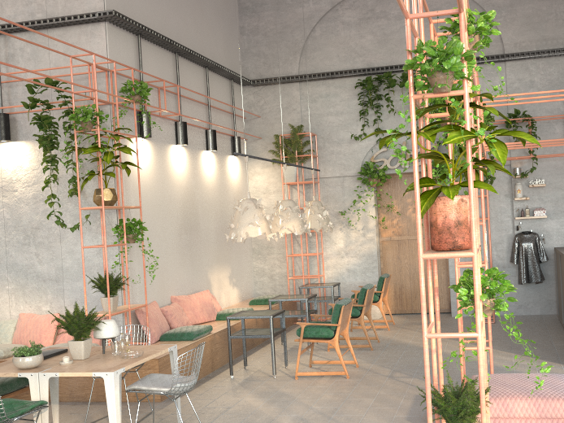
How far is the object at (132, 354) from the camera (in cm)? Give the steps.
Edge pixels: (121, 354), (140, 356)
Real size ≈ 18.0 cm
Size in pixels = √((140 − 121)² + (356 − 354)²) = 19 px
Focal length ≈ 720 px
Distance = focal length × real size ÷ size in pixels = 720 × 18.0 ÷ 19 = 682.1 cm
